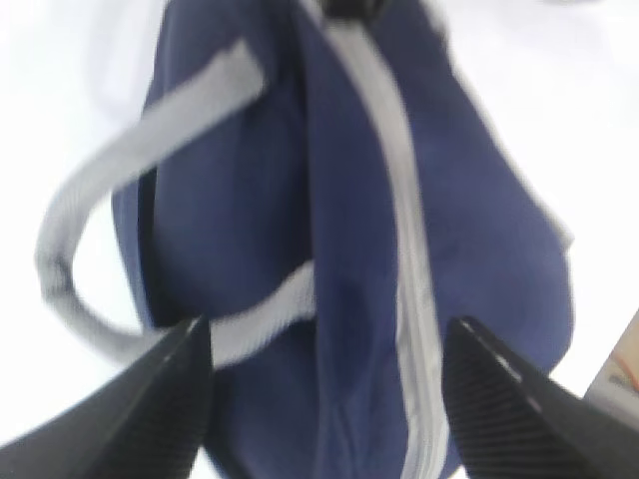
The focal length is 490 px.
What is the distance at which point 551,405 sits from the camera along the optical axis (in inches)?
3.13

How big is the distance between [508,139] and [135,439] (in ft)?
1.235

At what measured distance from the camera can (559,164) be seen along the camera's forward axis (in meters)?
0.396

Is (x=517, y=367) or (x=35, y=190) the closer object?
(x=517, y=367)

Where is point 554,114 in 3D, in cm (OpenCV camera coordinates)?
(18.8, -8.7, 39.7)

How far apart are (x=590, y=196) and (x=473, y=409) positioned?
354mm

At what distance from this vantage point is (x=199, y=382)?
107mm

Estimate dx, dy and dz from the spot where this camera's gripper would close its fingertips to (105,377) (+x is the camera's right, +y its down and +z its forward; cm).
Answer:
(-15.1, 7.6, 22.3)

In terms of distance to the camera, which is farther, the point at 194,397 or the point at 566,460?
the point at 194,397

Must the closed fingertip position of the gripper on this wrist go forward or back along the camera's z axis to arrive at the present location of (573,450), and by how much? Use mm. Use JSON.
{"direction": "back", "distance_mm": 54}

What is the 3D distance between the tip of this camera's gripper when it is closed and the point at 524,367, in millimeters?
46

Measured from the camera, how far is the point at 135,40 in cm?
35.3

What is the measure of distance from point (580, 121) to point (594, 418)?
0.381m

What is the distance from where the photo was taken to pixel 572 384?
372mm

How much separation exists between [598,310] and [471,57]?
8.72 inches

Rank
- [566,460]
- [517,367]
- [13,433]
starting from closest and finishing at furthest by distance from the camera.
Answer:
[566,460], [517,367], [13,433]

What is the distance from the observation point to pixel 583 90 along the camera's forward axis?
0.401 m

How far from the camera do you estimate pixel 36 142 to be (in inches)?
13.86

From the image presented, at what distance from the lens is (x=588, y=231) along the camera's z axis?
392 mm

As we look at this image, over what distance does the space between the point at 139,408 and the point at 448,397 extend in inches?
2.75

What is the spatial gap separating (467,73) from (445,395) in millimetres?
328

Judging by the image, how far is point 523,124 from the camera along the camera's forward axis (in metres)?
0.394

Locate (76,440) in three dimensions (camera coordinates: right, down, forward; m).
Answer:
(-0.034, 0.030, 0.069)

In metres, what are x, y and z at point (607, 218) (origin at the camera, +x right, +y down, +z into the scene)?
(0.229, -0.004, 0.394)

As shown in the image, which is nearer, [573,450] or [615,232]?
[573,450]

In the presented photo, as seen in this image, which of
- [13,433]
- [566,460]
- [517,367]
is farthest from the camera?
[13,433]

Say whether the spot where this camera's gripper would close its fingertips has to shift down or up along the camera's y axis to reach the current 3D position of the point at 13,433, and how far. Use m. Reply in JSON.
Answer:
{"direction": "down", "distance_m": 0.110}
